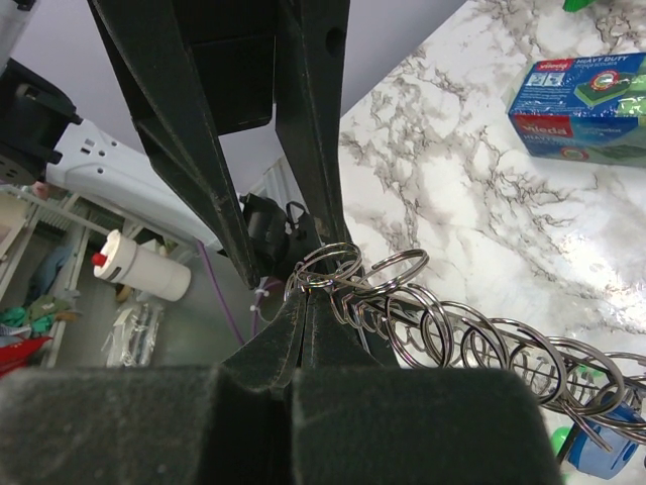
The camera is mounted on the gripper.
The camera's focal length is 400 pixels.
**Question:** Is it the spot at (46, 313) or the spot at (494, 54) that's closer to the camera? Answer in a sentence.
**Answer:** The closer one is the spot at (494, 54).

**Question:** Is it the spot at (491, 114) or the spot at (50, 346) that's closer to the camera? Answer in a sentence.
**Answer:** The closer one is the spot at (491, 114).

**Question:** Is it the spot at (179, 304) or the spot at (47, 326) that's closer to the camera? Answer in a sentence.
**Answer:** The closer one is the spot at (179, 304).

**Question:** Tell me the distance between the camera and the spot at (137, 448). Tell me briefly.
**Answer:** Depth: 3.0 cm.

